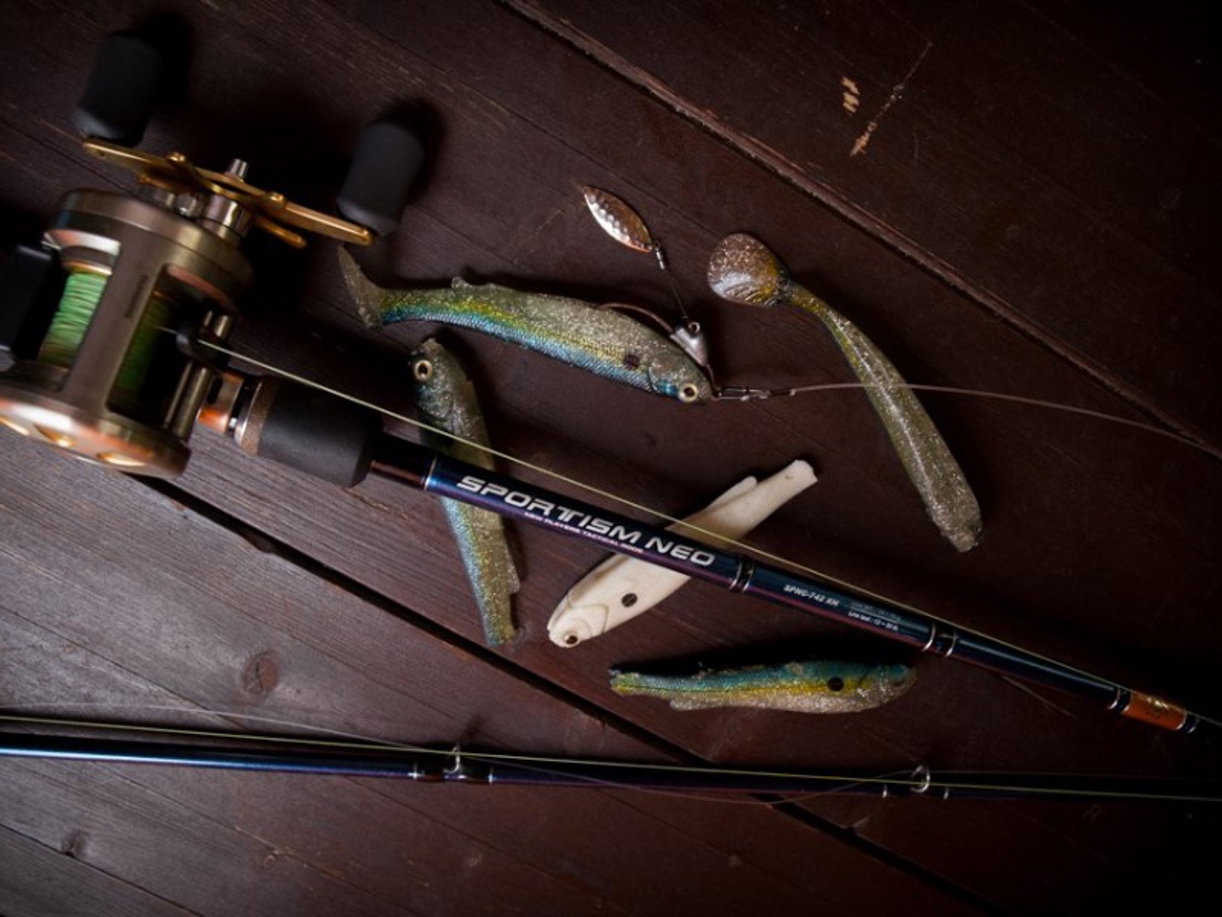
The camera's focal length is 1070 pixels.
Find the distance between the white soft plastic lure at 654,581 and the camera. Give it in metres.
0.381 metres.
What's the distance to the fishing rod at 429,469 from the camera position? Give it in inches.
13.3 inches.
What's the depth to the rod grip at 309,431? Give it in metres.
0.321 metres.
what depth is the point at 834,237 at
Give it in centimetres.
37.2 centimetres.
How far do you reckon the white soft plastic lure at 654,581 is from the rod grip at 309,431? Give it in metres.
0.132 metres.
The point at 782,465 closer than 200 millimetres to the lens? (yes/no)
No.
